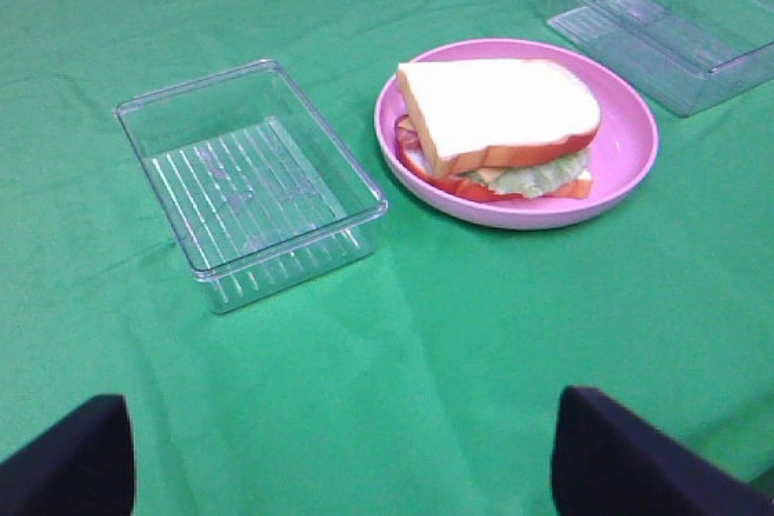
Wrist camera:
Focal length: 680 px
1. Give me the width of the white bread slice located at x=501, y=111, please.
The width across the white bread slice located at x=501, y=111 works out to 5.2 inches.
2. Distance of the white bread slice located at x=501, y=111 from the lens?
The white bread slice located at x=501, y=111 is at a depth of 19.1 inches.
